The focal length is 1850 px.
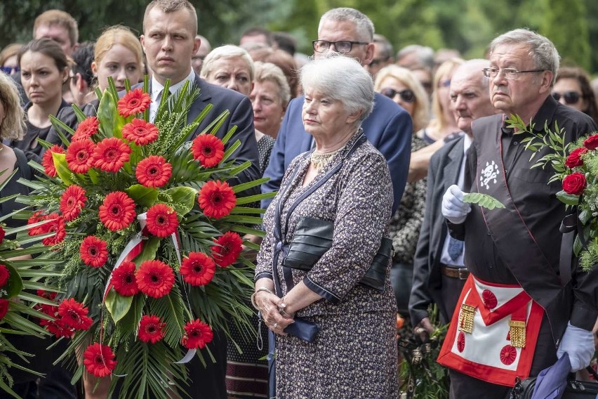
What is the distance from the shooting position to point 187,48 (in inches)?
435

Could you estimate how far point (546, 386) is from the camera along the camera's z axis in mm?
9000

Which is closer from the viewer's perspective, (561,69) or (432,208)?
(432,208)

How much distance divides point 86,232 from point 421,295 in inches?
122

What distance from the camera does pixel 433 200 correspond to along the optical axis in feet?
39.9

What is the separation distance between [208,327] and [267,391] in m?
3.00

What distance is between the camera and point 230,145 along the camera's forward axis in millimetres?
10750

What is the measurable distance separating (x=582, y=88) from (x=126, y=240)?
695cm

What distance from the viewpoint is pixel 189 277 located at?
899cm

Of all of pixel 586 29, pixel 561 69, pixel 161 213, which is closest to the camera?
pixel 161 213

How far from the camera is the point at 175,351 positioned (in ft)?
31.2

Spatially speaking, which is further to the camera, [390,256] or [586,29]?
[586,29]

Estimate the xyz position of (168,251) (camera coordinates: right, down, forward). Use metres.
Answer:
(-0.66, 0.26, 9.31)

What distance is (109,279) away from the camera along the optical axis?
30.2 feet

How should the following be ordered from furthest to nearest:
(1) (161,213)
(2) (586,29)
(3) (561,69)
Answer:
1. (2) (586,29)
2. (3) (561,69)
3. (1) (161,213)

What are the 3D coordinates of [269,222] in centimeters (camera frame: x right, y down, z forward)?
(-15, 12, 949)

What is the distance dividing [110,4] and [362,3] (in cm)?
3018

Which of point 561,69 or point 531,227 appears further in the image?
point 561,69

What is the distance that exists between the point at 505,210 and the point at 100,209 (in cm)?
215

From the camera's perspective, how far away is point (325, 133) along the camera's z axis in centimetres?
925

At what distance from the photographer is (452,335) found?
10.5 m

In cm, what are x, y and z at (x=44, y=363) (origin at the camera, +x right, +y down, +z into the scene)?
(-147, 95, 1072)

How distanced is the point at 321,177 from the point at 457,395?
1.84 meters
